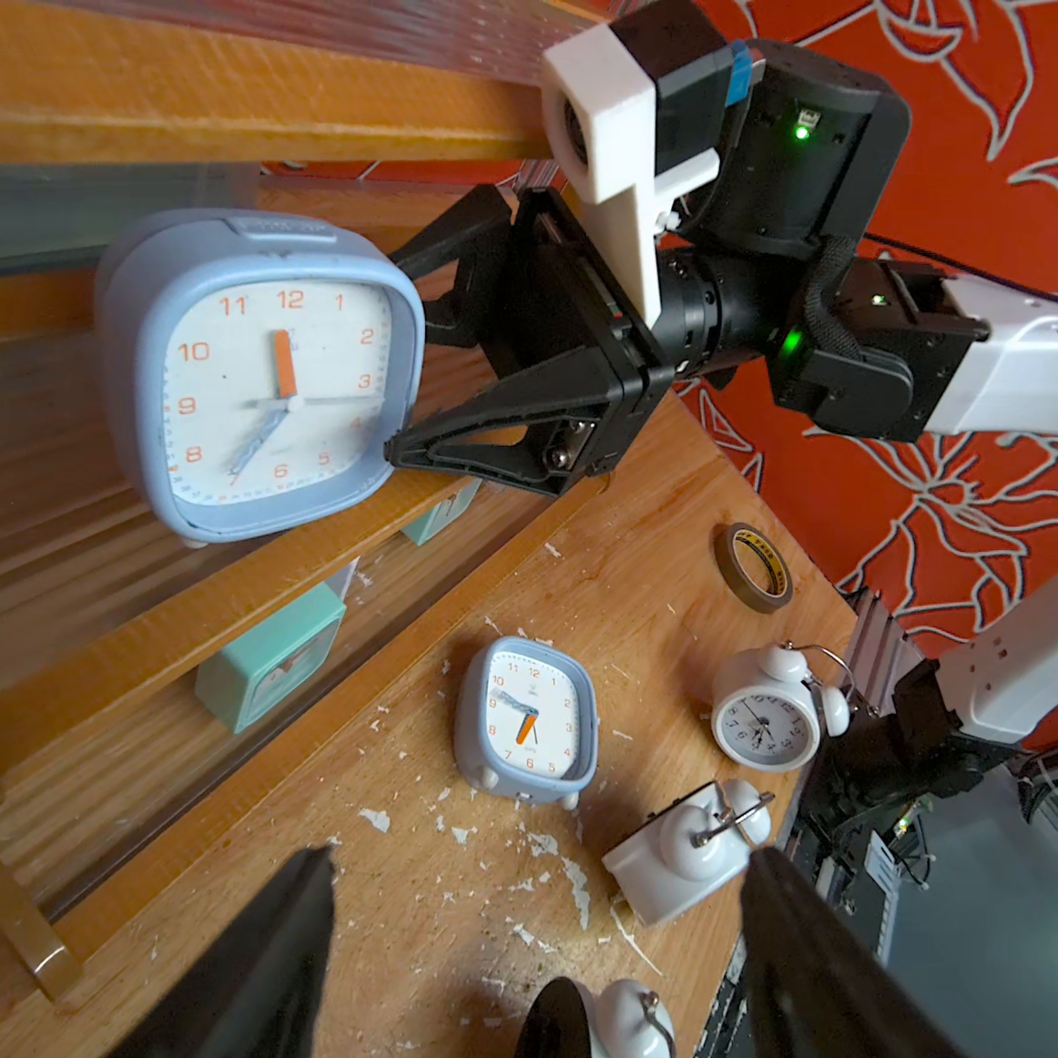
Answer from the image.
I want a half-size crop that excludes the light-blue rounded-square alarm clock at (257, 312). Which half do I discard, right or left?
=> Left
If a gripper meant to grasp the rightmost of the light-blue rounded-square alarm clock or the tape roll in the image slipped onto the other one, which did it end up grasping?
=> The light-blue rounded-square alarm clock
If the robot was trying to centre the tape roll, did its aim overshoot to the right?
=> No
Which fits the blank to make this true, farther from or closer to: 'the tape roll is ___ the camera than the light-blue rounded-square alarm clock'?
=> Farther from
